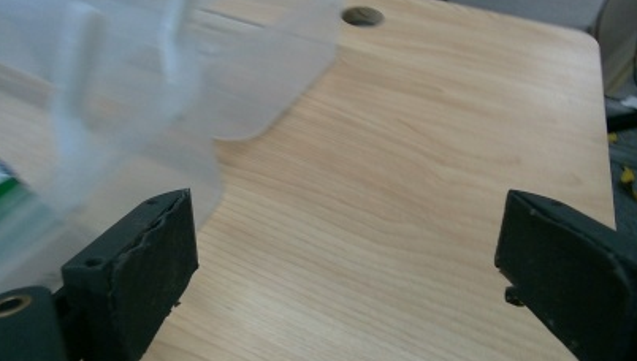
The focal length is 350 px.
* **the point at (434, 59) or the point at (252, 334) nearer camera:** the point at (252, 334)
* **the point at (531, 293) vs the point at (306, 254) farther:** the point at (306, 254)
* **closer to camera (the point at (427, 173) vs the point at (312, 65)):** the point at (427, 173)
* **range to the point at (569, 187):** 25 centimeters
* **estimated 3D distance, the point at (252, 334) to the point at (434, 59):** 30 centimeters
